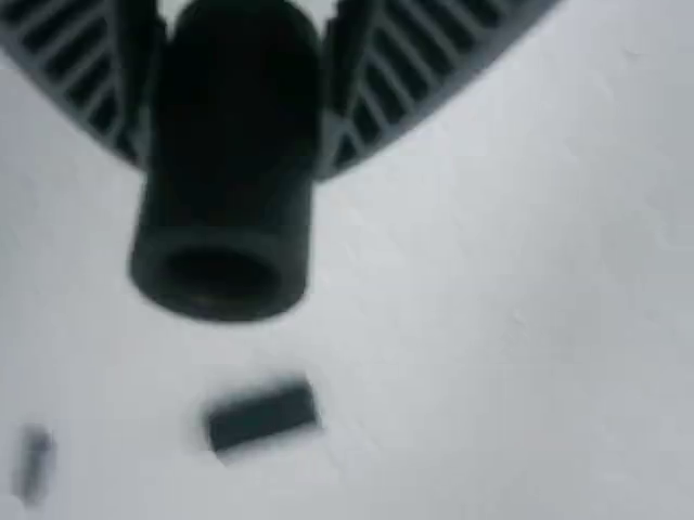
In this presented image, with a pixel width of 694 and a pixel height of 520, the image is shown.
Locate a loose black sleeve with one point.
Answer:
[259,415]

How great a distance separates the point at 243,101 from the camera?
0.193ft

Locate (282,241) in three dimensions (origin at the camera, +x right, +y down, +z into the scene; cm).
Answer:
(-0.9, -0.2, 6.0)

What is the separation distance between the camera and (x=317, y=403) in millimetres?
267

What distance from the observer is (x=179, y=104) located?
0.06 m

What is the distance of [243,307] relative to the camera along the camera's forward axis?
6.8 cm

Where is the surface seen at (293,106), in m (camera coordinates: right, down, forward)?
(-0.008, -0.019, 0.061)

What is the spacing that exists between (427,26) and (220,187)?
2.9 centimetres

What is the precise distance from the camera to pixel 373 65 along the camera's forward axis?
5.3 centimetres

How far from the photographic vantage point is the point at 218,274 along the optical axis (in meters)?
0.07

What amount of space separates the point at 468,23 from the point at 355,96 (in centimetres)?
1.5

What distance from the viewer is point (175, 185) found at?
59mm

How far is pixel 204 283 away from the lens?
67mm

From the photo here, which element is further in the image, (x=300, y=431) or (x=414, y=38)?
(x=300, y=431)

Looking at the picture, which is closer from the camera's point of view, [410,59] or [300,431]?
[410,59]
